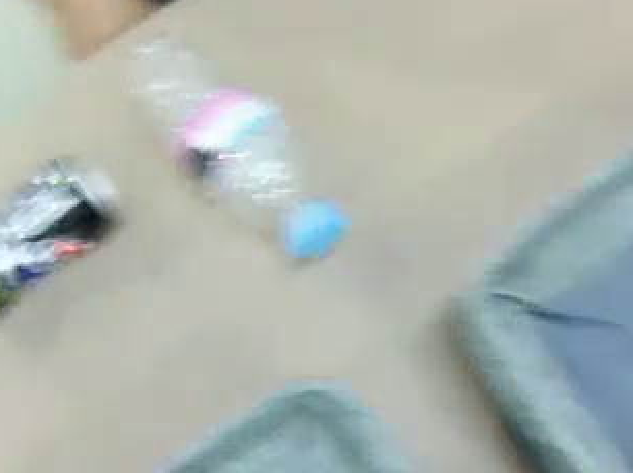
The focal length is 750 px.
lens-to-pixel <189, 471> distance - 34.9cm
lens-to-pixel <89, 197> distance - 41.8cm
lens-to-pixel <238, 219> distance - 45.3cm
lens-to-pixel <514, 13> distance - 48.6cm
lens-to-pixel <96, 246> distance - 45.6cm
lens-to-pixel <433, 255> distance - 43.6cm
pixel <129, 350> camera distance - 43.2cm
